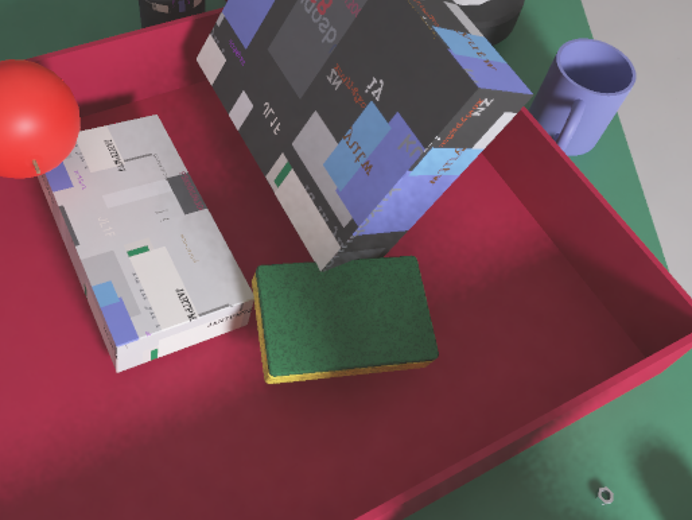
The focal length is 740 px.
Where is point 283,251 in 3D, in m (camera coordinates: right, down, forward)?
(-0.048, -0.007, 0.562)

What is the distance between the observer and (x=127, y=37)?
22.01 inches

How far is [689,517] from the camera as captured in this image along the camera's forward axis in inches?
19.80

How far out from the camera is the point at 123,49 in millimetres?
566

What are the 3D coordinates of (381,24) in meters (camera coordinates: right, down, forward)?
(0.021, -0.141, 0.435)

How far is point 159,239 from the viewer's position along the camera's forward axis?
50.4 cm

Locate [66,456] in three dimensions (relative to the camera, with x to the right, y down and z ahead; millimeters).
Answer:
(-176, 123, 462)

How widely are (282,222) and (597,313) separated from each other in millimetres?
251

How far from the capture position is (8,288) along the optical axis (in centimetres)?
51.5

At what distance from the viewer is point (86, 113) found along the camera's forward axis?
1.977 ft

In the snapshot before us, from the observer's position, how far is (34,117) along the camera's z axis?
455 mm

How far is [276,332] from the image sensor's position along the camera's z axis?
18.37 inches

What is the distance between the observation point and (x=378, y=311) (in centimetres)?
49.0
